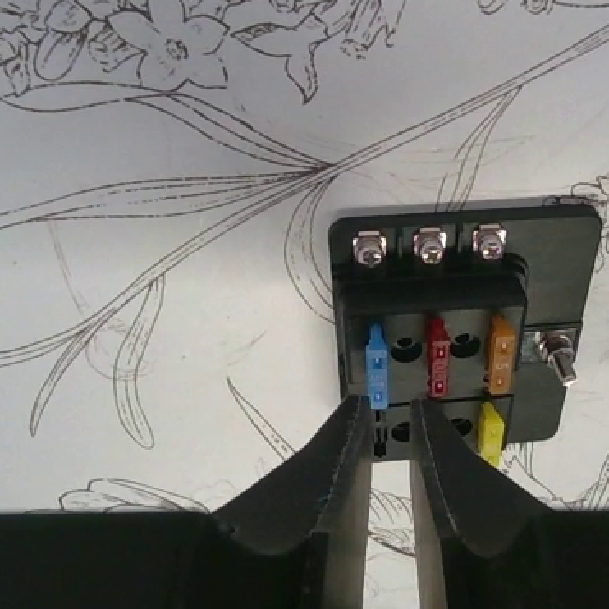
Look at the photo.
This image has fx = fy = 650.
Input: find the forward offset of the blue fuse at pixel [375, 347] from the fingertips along the gripper's pointing direction
In mm, please. Roughly is fine. Tell me briefly.
Output: I'd say 14 millimetres.
Input: Is the target, the red fuse at pixel [437, 330], left or right of where the fingers are? Tell me briefly.
Output: Should be right.
Input: Determine the left-right offset of the blue fuse at pixel [375, 347] from the fingertips. In mm, please. Roughly is fine. Reply in plain English.
Output: For the blue fuse at pixel [375, 347]: 1 millimetre to the right.
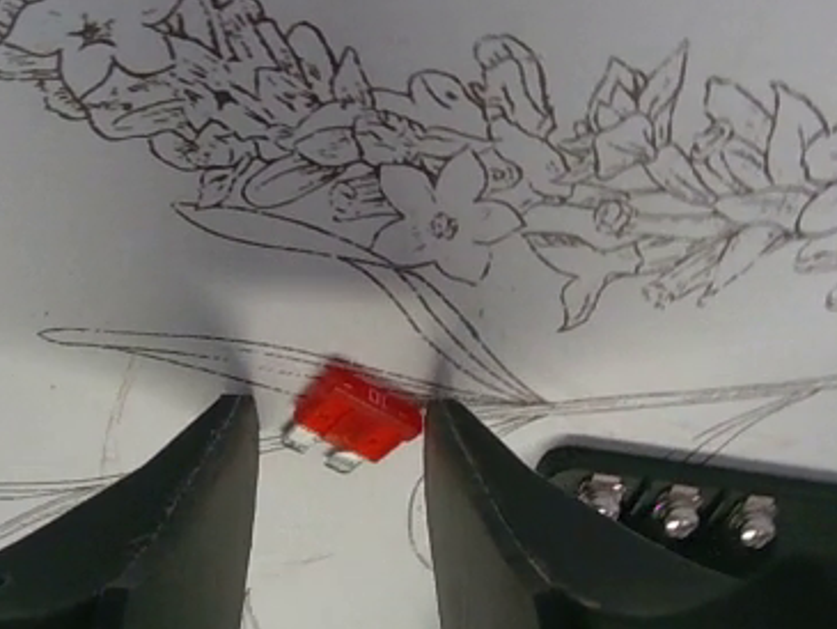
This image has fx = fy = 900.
Input: Determine the left-right offset of the red fuse from the fingertips. In mm, please. Roughly is fine. Tell me briefly.
Output: For the red fuse: 7 millimetres to the right.
